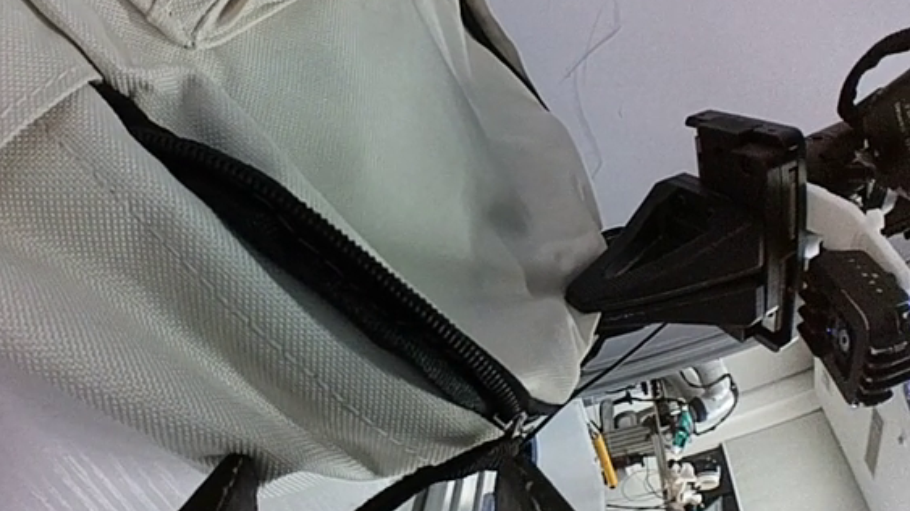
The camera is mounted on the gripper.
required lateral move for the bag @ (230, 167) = left
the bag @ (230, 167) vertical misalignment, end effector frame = 2.0 inches up
